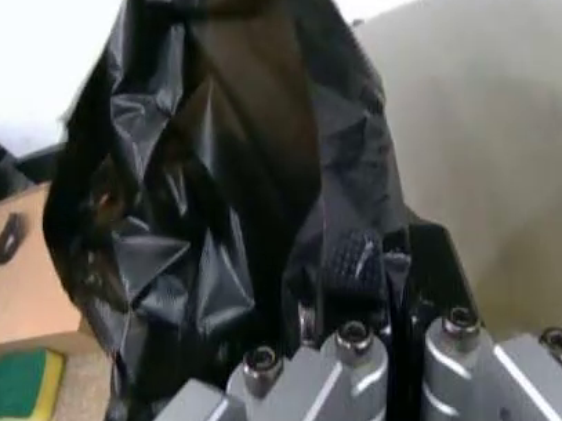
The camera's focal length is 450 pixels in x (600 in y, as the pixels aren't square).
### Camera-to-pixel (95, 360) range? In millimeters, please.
roughly 599 mm

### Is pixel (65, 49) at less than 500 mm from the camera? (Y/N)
N

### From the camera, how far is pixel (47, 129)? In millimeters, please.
roughly 725 mm

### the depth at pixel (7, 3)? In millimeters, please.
roughly 558 mm

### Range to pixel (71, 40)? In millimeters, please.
roughly 583 mm

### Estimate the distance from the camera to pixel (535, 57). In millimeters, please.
roughly 182 mm

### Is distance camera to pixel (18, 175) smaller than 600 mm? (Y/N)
N

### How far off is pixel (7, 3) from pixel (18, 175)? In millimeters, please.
roughly 322 mm

